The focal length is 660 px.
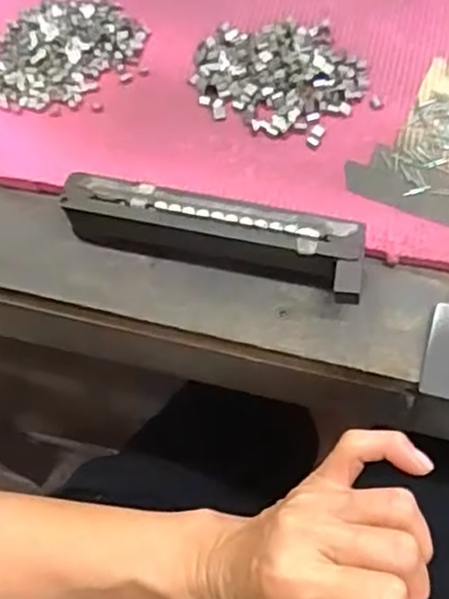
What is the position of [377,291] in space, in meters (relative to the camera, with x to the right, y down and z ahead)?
(0.079, -0.003, 0.334)

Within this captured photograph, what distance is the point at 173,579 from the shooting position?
30.4 cm

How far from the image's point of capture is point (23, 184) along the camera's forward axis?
15.53 inches

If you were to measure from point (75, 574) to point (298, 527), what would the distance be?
117mm

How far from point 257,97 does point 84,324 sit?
156mm

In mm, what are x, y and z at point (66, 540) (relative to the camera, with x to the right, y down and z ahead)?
(-76, 119, 323)

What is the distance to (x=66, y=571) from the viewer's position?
12.26 inches

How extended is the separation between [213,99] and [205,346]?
0.465ft

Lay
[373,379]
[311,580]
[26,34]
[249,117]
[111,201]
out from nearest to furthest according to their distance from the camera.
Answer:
1. [311,580]
2. [373,379]
3. [111,201]
4. [249,117]
5. [26,34]

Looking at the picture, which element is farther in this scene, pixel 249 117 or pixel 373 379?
pixel 249 117

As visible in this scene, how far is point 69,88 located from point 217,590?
0.29m

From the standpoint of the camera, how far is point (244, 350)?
335mm

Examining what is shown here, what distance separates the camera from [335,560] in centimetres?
25.2

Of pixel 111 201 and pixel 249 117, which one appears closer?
pixel 111 201

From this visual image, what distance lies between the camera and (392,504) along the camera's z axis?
0.26 meters

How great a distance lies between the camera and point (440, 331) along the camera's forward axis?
30.8cm

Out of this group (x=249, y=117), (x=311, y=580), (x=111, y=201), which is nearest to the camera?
(x=311, y=580)

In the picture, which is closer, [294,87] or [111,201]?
[111,201]

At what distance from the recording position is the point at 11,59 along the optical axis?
0.42m

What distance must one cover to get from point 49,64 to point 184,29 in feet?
0.26

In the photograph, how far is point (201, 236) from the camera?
331 mm

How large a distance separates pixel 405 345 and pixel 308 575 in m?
0.12

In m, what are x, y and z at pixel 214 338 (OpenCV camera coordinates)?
(-0.004, 0.021, 0.335)
